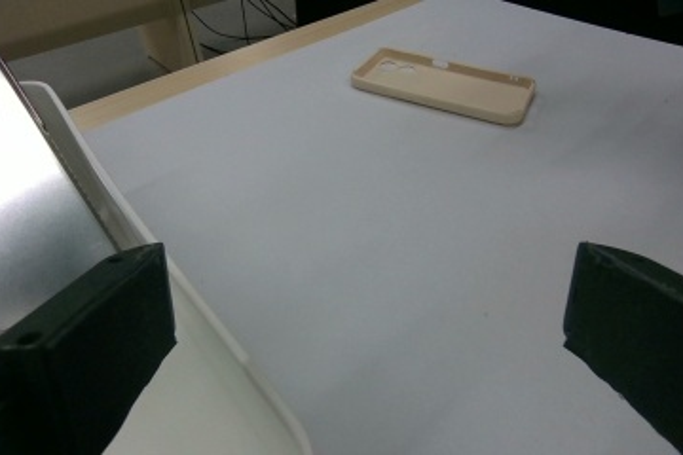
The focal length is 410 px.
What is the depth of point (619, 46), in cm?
45.9
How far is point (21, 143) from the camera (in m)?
0.225
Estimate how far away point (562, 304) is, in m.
0.236
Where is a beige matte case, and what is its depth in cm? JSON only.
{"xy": [488, 95], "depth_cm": 39.3}
